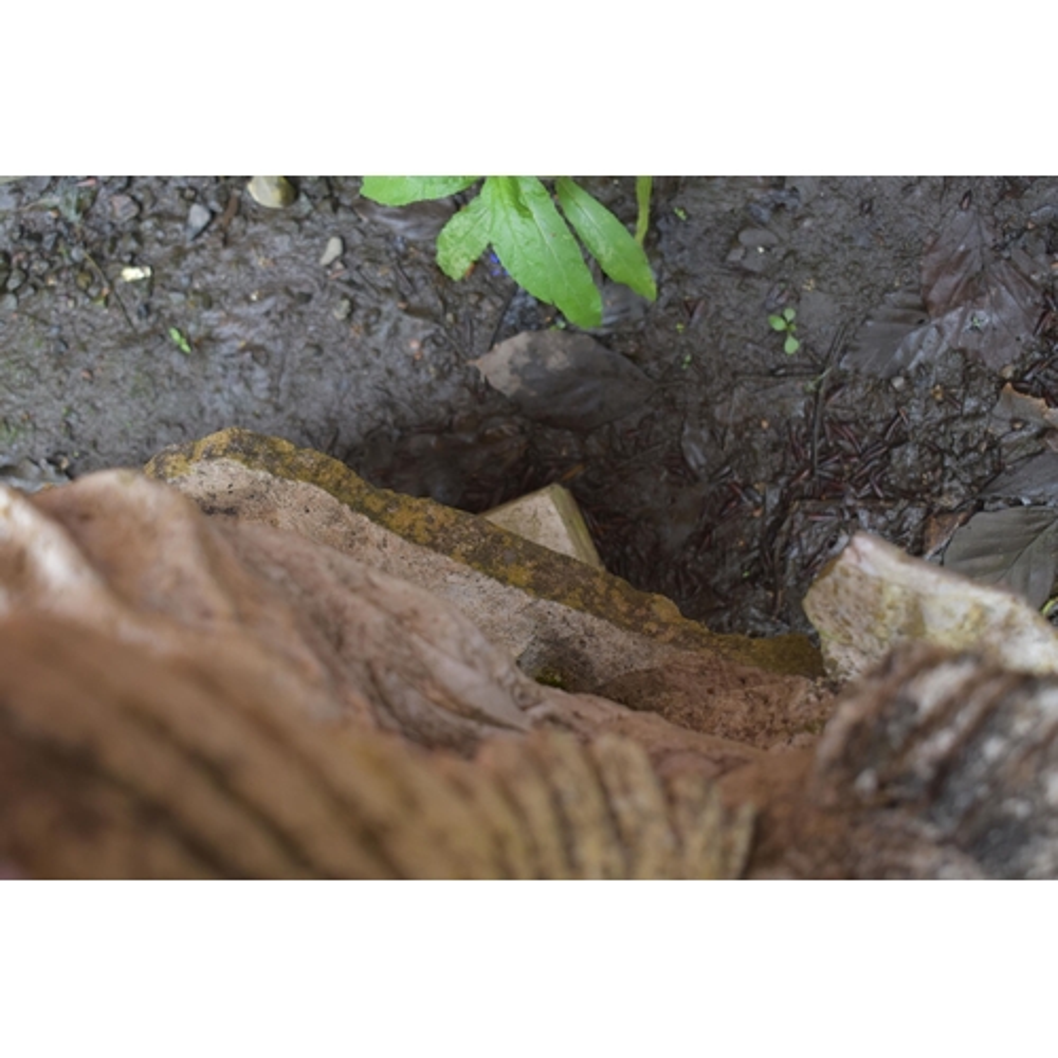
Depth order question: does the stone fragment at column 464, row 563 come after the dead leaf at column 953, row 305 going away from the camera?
No
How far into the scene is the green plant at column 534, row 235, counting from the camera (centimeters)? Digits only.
49.8
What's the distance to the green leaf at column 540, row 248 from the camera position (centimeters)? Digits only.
50.0
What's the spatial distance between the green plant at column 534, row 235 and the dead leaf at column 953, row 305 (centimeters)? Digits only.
19.7
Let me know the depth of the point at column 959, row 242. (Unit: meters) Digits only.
0.565
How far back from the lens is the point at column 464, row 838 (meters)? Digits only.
0.321
